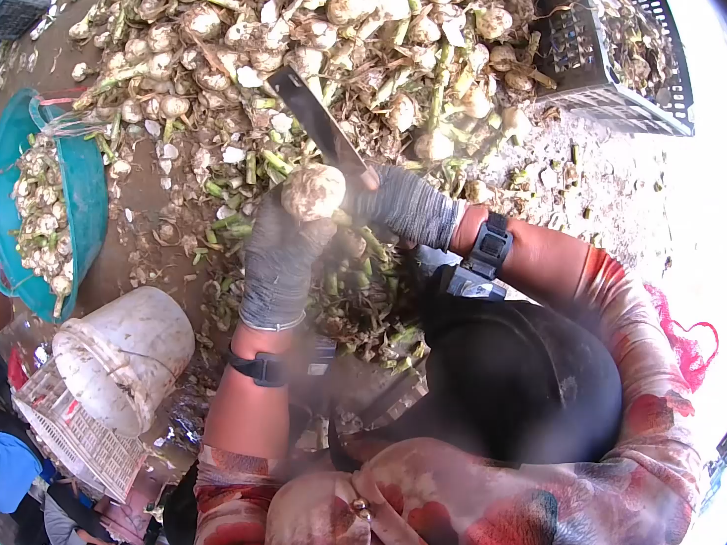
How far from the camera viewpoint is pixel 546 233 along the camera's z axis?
26.8 cm

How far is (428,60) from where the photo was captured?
31.0 centimetres

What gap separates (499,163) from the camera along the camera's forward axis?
483mm

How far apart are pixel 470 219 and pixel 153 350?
554mm

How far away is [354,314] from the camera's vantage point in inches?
21.90

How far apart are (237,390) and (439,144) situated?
0.425m

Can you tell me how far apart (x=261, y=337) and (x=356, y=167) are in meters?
0.192

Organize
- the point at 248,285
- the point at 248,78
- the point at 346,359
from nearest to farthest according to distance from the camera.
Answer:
the point at 248,285, the point at 248,78, the point at 346,359

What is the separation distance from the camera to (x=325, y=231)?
0.260m

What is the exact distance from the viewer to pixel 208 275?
0.544 meters

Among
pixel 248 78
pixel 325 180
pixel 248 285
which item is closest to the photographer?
pixel 325 180

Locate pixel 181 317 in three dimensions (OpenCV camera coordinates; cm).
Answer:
(-39.1, 9.7, 56.7)

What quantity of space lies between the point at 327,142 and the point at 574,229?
54.2cm

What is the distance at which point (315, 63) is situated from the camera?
332mm

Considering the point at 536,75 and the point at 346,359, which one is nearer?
the point at 536,75

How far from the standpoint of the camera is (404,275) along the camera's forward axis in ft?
1.773

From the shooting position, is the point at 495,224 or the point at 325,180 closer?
the point at 325,180

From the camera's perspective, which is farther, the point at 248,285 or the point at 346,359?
the point at 346,359

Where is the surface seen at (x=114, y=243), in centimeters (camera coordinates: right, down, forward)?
(-57.5, -7.2, 53.3)

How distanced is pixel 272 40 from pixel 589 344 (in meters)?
0.435

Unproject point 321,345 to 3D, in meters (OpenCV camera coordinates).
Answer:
(-0.042, 0.075, 0.302)

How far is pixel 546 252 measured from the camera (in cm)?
26.4

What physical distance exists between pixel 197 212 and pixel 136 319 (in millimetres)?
241
